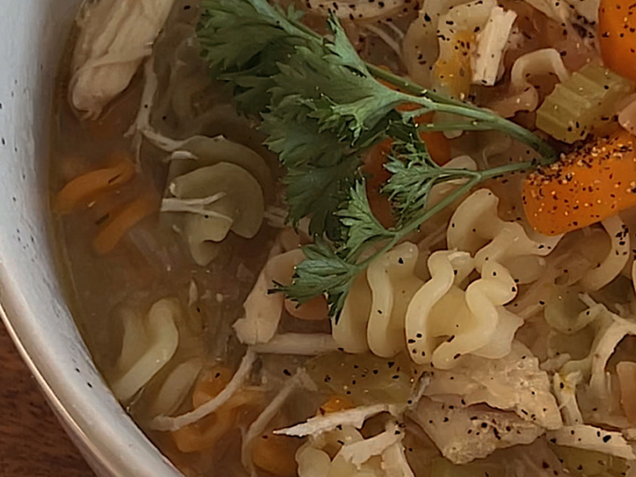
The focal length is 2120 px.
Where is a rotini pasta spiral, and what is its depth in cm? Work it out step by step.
Position in the image: (446, 290)
Edges: (342, 348), (553, 241)
Size in the image = sqrt((553 - 342)**2 + (348 - 241)**2) = 237 px
True size ~ 3.4 cm
Depth = focal length * true size / size in the image = 2120 * 3.4 / 237 = 30.4 cm
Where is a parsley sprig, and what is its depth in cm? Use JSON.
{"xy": [334, 117], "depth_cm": 29.6}
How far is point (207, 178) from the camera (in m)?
0.316
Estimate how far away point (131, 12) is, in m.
0.326
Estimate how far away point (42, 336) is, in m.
0.268
